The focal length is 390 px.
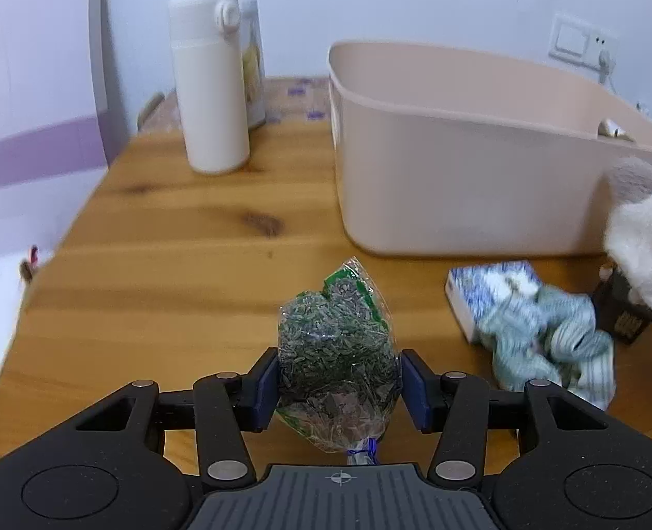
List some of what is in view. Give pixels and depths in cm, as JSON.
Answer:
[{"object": "wooden table", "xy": [177, 267], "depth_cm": 27.2}, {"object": "white flask", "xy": [208, 81], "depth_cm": 29.8}, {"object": "blue-white packet", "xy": [489, 283], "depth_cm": 23.2}]

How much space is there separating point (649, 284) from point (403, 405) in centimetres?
15.5

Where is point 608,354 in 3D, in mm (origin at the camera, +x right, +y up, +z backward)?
(136, -43, -147)

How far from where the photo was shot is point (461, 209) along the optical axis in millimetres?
234

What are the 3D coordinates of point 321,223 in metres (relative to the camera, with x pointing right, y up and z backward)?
(-0.004, 0.033, -0.309)

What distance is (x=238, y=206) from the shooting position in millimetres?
325

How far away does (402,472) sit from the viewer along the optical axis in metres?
0.060

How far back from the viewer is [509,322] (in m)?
0.186

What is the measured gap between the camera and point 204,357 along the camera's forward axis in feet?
0.717

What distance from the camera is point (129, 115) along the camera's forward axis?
0.604 meters

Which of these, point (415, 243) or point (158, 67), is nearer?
point (415, 243)

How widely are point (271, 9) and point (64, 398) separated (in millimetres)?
589

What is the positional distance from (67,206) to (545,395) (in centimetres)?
73.6

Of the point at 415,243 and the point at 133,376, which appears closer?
the point at 133,376

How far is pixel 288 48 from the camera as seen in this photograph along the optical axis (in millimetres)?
563

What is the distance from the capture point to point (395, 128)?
0.639 ft

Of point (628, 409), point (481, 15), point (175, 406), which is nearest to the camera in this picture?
point (175, 406)

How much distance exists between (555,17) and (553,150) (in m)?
0.574
